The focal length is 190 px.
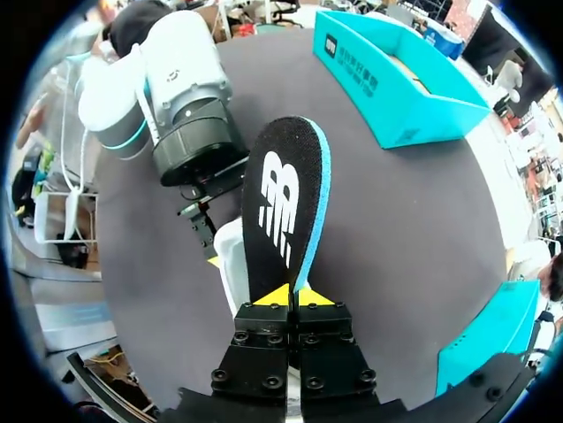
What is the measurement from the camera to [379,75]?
0.201 meters

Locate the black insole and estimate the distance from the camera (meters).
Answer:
(286, 207), 0.099 meters

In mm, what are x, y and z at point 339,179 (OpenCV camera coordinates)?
(88, -50, 271)

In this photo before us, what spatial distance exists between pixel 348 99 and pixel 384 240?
0.926ft

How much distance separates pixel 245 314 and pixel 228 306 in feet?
0.621

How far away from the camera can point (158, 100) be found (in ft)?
0.448

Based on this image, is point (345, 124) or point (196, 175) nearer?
point (196, 175)

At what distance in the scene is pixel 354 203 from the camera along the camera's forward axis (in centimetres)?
26.0

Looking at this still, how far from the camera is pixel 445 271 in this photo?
0.219m

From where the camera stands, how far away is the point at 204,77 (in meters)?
0.141

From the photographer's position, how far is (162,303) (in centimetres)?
23.7

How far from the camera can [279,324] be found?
0.232 ft

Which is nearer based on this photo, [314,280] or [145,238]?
[314,280]

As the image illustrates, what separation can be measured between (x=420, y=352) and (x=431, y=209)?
0.264 m

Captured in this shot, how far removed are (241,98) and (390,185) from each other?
32.8 cm

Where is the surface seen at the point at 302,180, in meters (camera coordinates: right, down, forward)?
(0.010, -0.015, 0.088)

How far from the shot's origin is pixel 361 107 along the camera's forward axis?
291 millimetres

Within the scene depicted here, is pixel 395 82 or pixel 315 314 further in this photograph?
pixel 395 82
